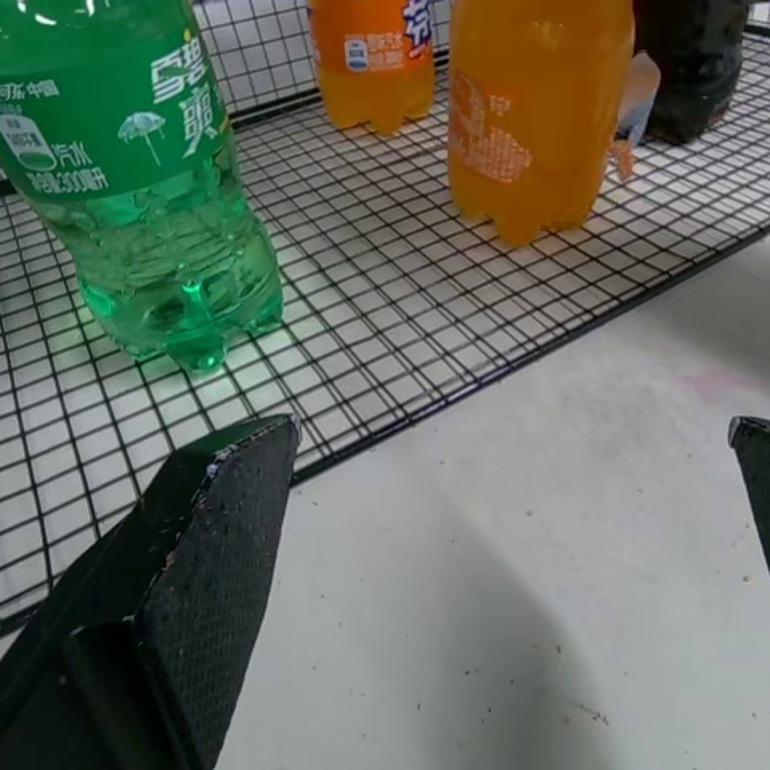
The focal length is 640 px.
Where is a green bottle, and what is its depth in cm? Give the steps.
Location: (125, 178)
Opposite edges: (26, 203), (231, 134)
Apparent size = √((231 - 26)² + (203 - 134)²) = 216 px
Real size ≈ 5.9 cm
Depth = focal length · real size / apparent size = 640 · 5.9 / 216 = 17.5 cm
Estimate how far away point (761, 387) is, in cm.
19.2
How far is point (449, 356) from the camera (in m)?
0.212
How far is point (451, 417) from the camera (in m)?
0.190
